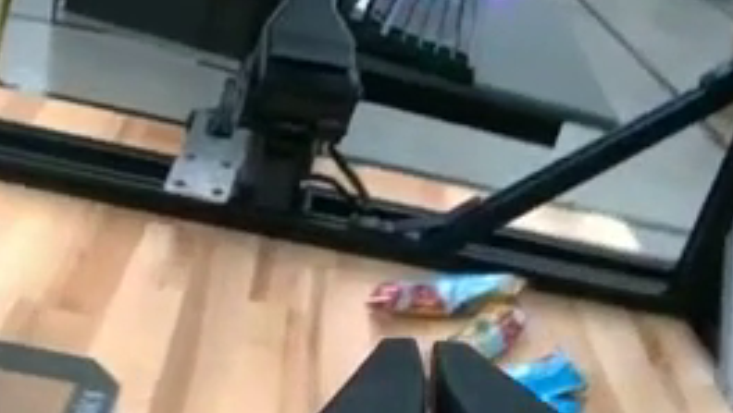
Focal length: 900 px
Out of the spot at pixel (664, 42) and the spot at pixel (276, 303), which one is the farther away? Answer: the spot at pixel (664, 42)
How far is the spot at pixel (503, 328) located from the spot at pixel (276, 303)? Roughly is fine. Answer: about 163 millimetres
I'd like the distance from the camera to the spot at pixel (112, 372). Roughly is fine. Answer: about 525 millimetres
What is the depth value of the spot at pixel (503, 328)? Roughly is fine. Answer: about 644 millimetres
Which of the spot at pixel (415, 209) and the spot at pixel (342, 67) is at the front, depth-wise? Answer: the spot at pixel (342, 67)
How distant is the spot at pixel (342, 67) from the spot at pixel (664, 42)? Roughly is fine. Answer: about 4019 millimetres
